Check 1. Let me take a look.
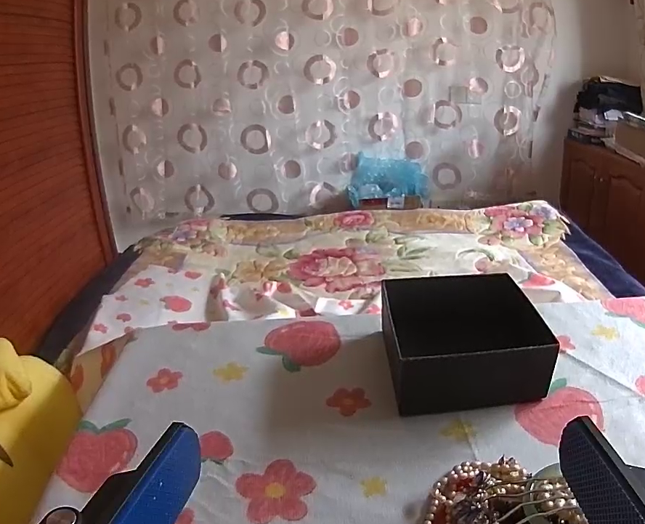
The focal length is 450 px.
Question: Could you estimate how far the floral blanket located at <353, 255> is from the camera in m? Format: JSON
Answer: {"estimate_m": 1.31}

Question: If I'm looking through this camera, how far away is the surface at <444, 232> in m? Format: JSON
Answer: {"estimate_m": 1.42}

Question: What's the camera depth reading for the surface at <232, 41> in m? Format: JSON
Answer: {"estimate_m": 1.92}

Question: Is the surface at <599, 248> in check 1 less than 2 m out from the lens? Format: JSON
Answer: {"estimate": true}

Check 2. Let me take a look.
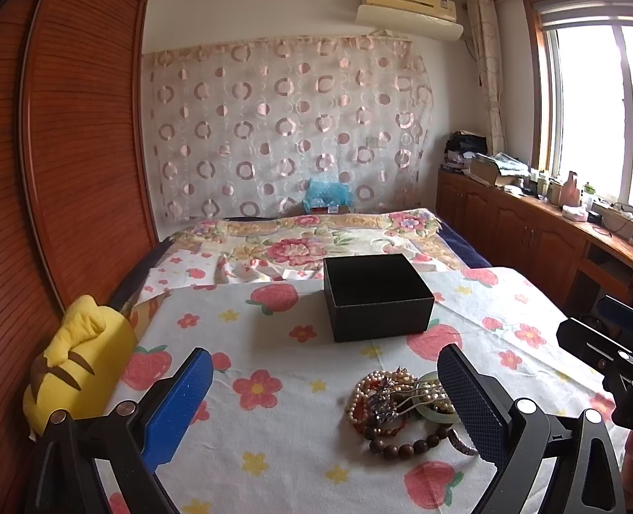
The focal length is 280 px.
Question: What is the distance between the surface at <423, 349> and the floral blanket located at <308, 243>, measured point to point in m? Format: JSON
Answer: {"estimate_m": 1.02}

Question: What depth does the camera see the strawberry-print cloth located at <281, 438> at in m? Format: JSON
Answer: {"estimate_m": 0.22}

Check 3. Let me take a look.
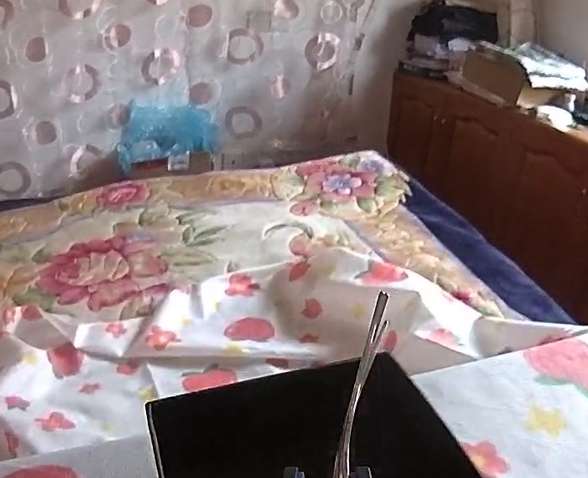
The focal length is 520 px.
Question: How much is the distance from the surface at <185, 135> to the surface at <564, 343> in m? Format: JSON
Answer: {"estimate_m": 1.72}

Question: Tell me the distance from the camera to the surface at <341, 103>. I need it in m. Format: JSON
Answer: {"estimate_m": 2.12}

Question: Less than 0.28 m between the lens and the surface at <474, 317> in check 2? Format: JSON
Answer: {"estimate": false}

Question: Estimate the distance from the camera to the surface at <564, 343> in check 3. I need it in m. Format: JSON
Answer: {"estimate_m": 0.36}

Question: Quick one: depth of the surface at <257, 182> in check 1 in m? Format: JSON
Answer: {"estimate_m": 2.19}

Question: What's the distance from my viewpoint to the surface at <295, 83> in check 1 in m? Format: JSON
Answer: {"estimate_m": 2.01}

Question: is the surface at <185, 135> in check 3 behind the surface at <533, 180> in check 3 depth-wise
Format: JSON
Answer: {"estimate": true}

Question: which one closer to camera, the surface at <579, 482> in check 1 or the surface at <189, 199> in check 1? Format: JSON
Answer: {"estimate": "surface at <579, 482> in check 1"}

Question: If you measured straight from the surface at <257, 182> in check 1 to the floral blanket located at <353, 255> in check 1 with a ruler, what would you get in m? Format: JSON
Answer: {"estimate_m": 1.04}

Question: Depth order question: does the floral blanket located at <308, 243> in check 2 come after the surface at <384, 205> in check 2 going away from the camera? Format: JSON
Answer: {"estimate": false}

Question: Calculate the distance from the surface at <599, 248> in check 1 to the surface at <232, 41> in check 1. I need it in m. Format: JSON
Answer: {"estimate_m": 1.79}

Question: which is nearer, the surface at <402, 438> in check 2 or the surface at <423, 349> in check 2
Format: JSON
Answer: {"estimate": "surface at <402, 438> in check 2"}

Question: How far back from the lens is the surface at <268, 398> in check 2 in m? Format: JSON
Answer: {"estimate_m": 0.26}

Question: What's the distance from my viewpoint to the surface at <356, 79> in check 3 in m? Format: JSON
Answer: {"estimate_m": 2.11}

